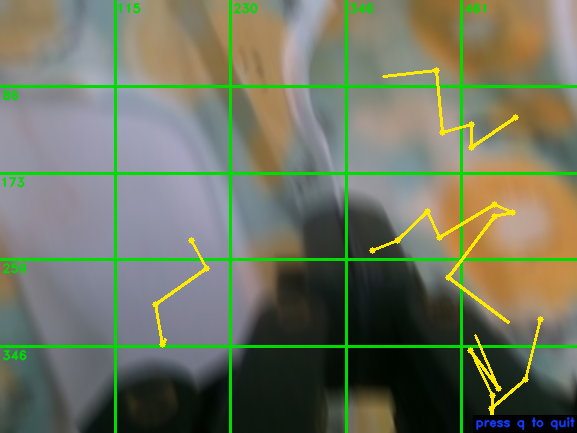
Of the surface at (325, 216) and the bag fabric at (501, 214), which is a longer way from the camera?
the bag fabric at (501, 214)
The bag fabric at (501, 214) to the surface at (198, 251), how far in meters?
0.088m
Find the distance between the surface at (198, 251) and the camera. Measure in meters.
0.130m
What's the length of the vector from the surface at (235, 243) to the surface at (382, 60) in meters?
0.074m
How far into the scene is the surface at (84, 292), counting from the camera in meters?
0.128m
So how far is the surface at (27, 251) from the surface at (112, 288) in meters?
0.029m
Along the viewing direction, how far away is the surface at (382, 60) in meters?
0.141m
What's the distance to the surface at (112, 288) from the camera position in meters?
0.128m
